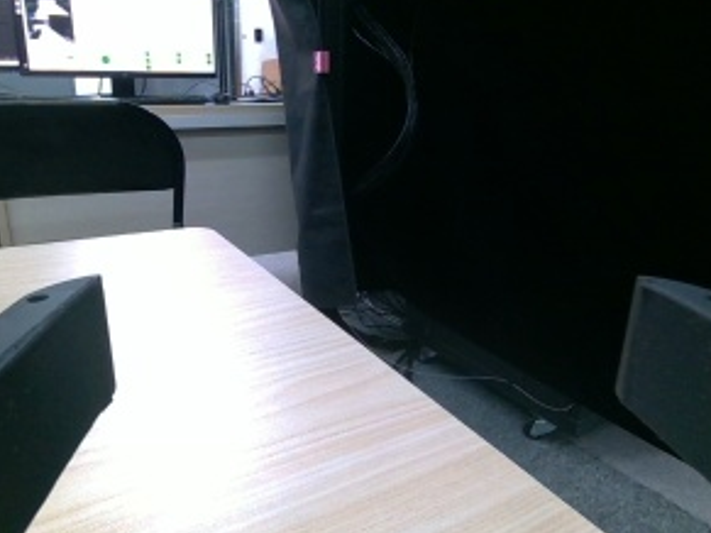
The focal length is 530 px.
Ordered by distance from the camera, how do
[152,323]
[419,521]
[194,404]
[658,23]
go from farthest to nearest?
[658,23]
[152,323]
[194,404]
[419,521]

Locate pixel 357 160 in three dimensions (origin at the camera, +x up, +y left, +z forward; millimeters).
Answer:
(270, -3, 1350)

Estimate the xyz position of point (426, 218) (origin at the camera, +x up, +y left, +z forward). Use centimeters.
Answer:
(11.8, -17.0, 132.4)

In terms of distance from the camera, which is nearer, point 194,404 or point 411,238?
point 194,404

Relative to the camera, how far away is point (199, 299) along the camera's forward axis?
0.51 m

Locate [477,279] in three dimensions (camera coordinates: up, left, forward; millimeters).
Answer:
(-30, -274, 1233)

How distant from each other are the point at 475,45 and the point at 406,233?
1.561ft

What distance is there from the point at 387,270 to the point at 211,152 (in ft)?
2.07

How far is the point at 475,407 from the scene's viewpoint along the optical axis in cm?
136.2

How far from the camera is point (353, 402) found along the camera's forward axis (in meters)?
0.36

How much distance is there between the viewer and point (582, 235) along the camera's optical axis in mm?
1008

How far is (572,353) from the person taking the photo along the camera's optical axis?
107.3cm

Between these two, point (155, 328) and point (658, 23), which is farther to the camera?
point (658, 23)

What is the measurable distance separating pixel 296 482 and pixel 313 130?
108.7cm

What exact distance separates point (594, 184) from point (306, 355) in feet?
2.46

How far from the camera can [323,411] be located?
0.34 meters

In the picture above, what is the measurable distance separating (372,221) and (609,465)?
0.78 metres

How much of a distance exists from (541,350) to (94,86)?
61.00 inches

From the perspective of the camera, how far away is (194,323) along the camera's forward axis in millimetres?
457

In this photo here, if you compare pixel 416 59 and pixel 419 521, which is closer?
pixel 419 521

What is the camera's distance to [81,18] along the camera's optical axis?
1.42m

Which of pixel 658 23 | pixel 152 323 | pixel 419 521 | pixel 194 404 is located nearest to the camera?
pixel 419 521

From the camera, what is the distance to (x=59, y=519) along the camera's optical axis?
0.24 metres
